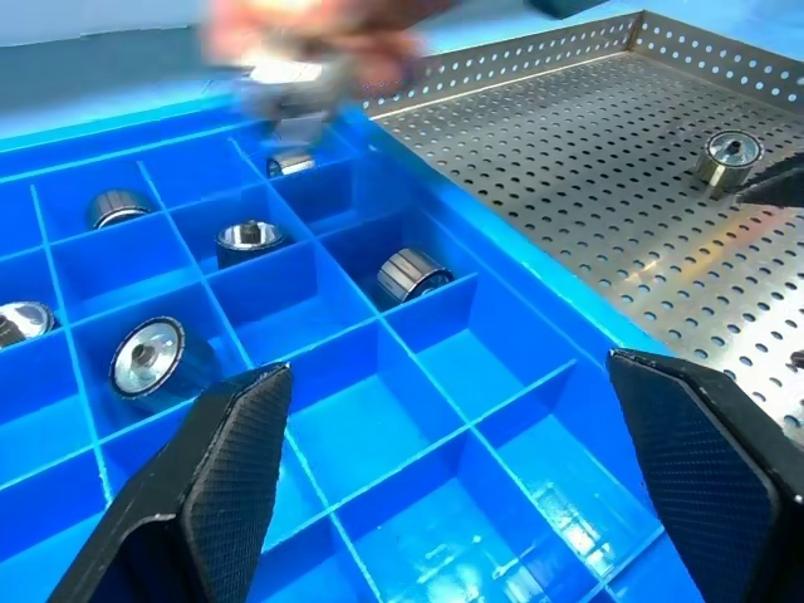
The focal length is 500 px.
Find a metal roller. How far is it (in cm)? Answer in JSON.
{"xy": [411, 273], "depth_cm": 21.3}
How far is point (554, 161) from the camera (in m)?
0.38
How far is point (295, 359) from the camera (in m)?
0.18
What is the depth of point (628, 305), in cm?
27.5
